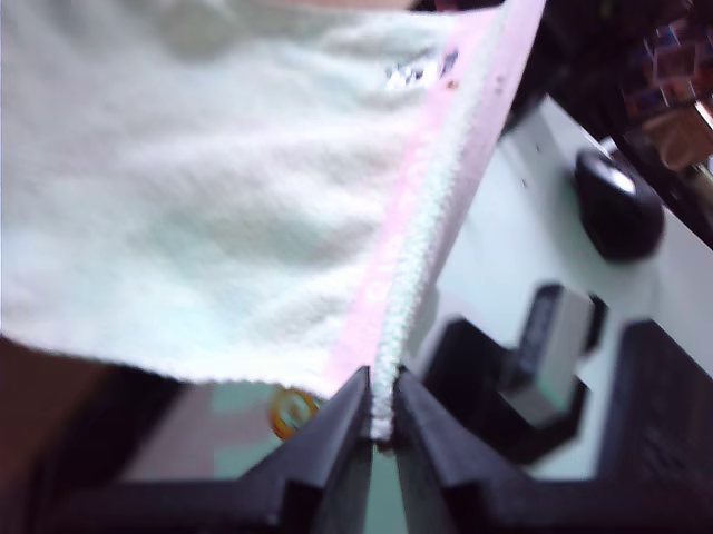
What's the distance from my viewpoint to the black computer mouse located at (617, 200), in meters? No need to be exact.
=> 0.47
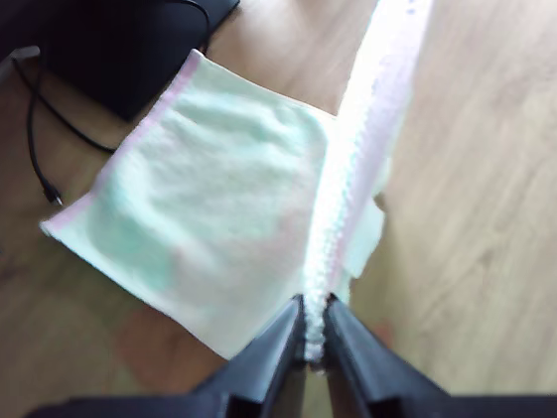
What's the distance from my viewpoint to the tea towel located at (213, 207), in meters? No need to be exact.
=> 0.41
